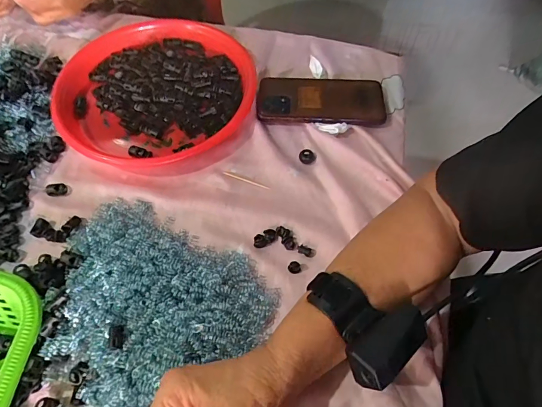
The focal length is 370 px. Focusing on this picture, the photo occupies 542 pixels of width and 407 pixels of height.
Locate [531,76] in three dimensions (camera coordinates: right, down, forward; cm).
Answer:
(81.3, -39.4, 115.0)

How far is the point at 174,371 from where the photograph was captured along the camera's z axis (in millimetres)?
273

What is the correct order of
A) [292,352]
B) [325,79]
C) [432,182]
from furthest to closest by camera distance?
[325,79]
[432,182]
[292,352]

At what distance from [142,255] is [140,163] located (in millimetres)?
118

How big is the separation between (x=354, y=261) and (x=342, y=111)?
0.227 m

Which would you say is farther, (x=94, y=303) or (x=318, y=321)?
(x=94, y=303)

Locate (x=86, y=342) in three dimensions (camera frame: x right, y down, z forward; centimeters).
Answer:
(-16.6, 12.5, 33.1)

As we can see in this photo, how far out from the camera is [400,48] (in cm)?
184.4

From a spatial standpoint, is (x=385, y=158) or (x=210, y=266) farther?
(x=385, y=158)

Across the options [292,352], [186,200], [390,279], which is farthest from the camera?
[186,200]

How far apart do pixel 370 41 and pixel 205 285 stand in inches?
67.21

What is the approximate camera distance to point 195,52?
1.752ft

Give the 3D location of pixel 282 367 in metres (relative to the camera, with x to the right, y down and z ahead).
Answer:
(0.008, 0.121, 0.272)

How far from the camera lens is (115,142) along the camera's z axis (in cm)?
46.0

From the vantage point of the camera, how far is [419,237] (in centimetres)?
32.5

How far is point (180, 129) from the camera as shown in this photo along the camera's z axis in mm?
465

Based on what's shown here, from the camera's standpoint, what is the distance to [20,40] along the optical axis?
0.562 m

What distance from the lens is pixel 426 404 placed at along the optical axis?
30.8 centimetres

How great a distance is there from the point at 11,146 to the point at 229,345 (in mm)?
355

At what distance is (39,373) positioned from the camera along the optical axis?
0.323 meters

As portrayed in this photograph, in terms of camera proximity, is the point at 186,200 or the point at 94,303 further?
the point at 186,200

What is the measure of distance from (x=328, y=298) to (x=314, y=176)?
177mm

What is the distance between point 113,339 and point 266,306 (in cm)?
14.0
